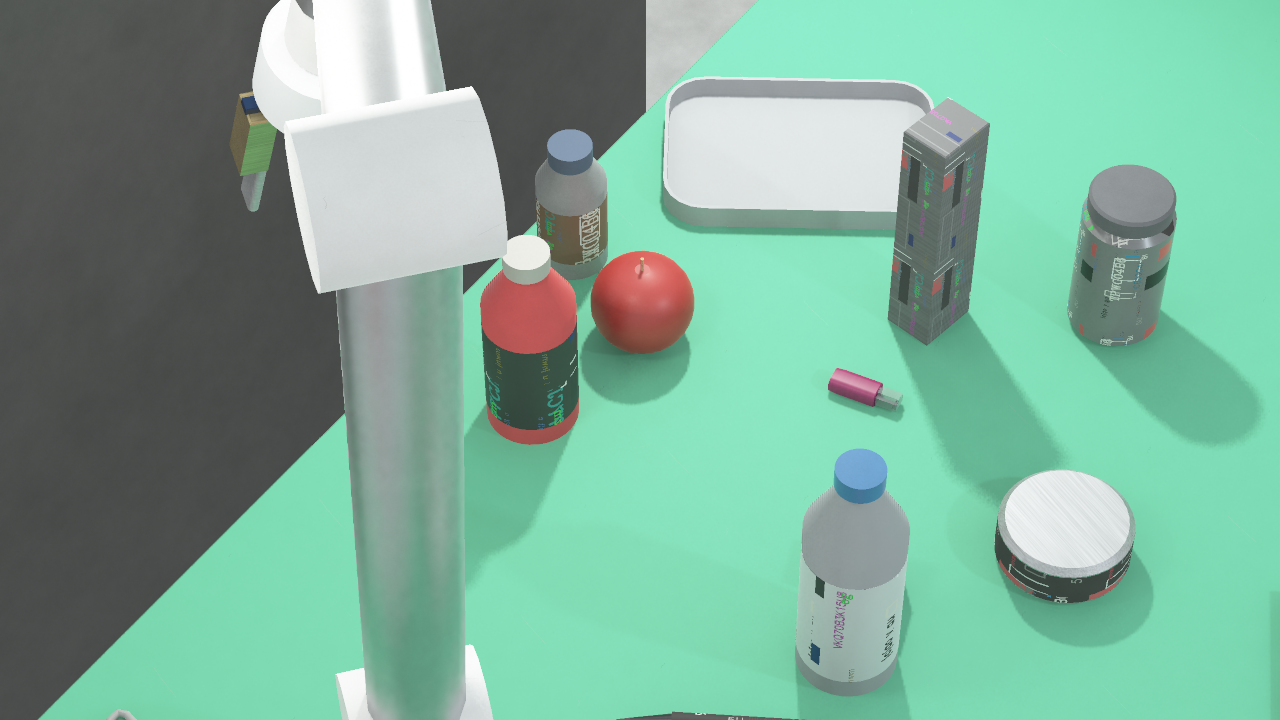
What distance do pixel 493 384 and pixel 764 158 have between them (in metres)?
0.309

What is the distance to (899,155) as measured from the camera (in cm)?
214.0

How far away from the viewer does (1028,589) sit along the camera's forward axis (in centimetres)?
188.3

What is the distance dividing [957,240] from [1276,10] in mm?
418

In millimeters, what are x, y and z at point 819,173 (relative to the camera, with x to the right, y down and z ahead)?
(125, -130, 2129)

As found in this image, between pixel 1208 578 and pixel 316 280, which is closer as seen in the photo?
pixel 316 280

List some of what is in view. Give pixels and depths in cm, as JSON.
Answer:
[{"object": "tray", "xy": [787, 151], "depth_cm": 214.3}, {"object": "bottle", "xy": [572, 206], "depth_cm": 201.3}]

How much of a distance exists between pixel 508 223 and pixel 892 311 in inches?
30.33

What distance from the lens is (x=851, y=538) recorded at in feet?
5.708

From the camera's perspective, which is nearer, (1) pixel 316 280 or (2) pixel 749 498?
(1) pixel 316 280

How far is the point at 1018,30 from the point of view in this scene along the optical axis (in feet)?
7.313

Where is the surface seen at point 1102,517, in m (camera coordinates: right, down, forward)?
(0.286, 0.097, 1.886)

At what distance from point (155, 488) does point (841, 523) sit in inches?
33.35

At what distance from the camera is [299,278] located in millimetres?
2467

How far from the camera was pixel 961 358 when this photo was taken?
2.019 m

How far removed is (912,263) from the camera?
6.508 ft

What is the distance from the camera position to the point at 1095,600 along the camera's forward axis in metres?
1.888

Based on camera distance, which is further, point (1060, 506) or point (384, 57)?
point (1060, 506)
